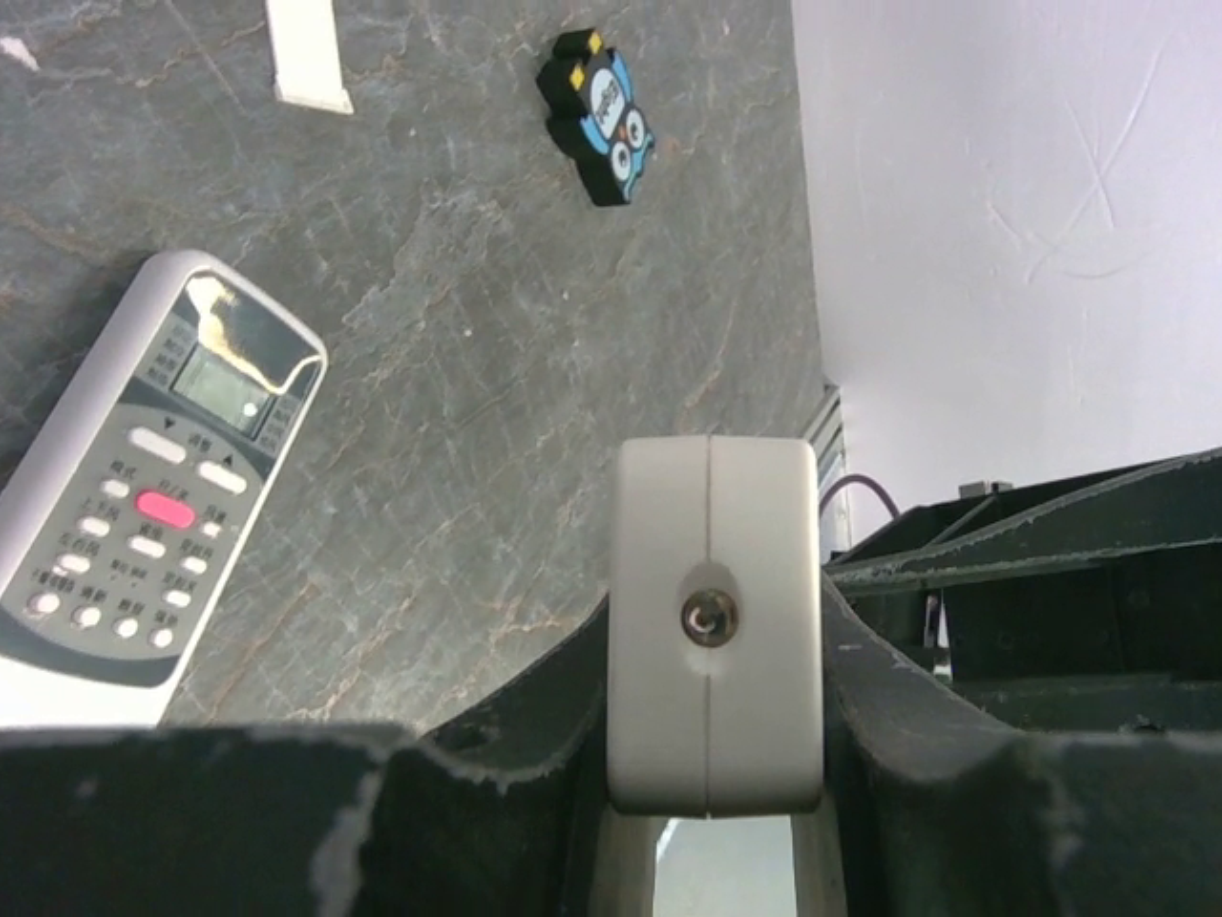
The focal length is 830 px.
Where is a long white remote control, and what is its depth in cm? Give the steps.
Pixel: (56, 639)
Opposite edges: (14, 477), (214, 604)
Apparent size = sqrt((214 - 14)^2 + (604 - 477)^2) = 237 px
Real size: about 5.4 cm
Depth = focal length * real size / apparent size = 830 * 5.4 / 237 = 18.9 cm
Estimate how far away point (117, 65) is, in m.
0.20
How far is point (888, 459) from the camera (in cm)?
85.8
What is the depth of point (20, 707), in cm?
18.0
